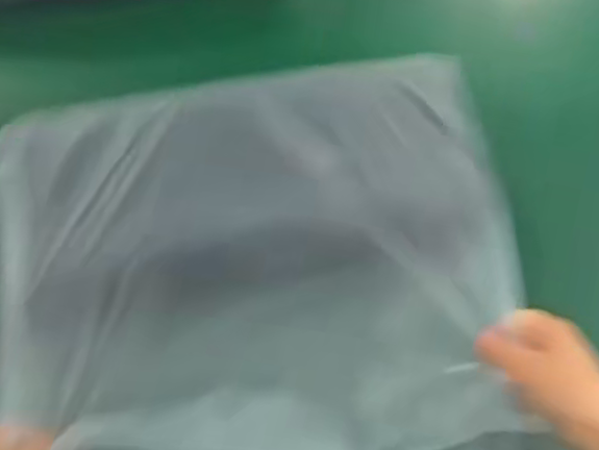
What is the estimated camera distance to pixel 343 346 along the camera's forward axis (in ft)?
1.921

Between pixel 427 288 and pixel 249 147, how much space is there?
0.619 ft

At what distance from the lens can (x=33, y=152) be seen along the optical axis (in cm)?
62.5

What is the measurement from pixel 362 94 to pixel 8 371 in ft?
1.132

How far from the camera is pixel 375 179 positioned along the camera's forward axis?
0.597m

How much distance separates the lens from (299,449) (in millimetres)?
564

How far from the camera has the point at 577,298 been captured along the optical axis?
90.1 centimetres

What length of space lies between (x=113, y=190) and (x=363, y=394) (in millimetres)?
259

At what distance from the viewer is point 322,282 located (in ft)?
1.953

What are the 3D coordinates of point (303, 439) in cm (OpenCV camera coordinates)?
(0.6, 16.7, 56.7)

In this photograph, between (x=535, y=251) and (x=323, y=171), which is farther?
(x=535, y=251)

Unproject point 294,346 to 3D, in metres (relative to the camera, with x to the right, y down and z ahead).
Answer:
(-0.002, 0.098, 0.587)

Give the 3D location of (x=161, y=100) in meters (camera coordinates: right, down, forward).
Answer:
(-0.114, -0.107, 0.626)

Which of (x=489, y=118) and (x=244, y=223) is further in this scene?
(x=489, y=118)

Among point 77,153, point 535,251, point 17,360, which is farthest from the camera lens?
point 535,251

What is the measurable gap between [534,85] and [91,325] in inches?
25.00

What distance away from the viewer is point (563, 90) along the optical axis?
2.925 feet

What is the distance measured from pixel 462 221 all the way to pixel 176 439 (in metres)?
0.279

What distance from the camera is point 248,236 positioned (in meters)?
0.596

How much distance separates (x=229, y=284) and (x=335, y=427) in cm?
14.1

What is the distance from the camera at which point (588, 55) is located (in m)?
0.884

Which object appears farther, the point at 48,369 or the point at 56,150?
the point at 56,150

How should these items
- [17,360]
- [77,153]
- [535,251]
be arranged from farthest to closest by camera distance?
[535,251], [77,153], [17,360]
